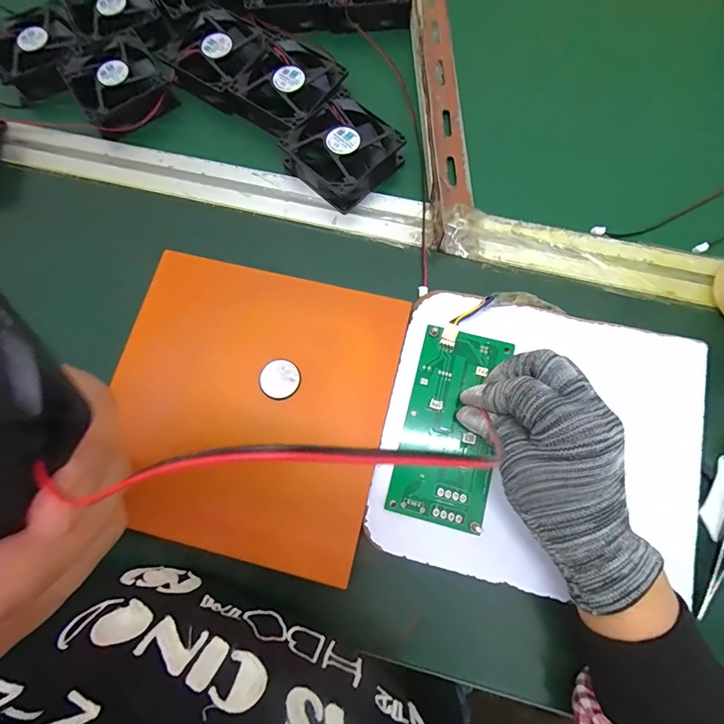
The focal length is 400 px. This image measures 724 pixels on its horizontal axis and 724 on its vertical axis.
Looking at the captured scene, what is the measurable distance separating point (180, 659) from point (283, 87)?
1.375 feet

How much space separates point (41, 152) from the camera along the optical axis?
14.65 inches

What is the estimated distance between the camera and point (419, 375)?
0.946ft

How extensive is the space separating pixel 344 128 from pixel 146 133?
201 mm

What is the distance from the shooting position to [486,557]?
0.846 feet

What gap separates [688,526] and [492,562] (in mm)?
131

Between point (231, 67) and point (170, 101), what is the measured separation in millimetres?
66

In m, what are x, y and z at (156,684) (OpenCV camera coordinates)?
(-0.093, 0.146, 0.179)

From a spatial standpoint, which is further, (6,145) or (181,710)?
(6,145)

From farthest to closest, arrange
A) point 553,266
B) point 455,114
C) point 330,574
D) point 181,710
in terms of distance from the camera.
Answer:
point 455,114 → point 553,266 → point 330,574 → point 181,710

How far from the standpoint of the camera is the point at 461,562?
0.259m

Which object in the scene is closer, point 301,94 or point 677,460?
point 677,460

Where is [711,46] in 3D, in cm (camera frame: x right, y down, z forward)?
(35.5, -32.1, 40.1)

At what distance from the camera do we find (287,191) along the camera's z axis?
35.4 centimetres

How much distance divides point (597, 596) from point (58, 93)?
0.601m

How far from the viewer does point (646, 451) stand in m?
0.278

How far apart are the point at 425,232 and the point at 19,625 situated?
323 millimetres

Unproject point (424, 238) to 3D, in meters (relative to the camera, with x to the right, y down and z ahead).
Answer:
(0.053, -0.104, 0.331)

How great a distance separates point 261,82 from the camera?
1.190 feet

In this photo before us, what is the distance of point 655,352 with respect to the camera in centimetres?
28.7

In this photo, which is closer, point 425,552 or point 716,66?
point 425,552

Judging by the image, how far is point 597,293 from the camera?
0.322 meters

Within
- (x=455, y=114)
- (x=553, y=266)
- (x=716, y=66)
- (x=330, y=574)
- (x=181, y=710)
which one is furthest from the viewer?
(x=716, y=66)
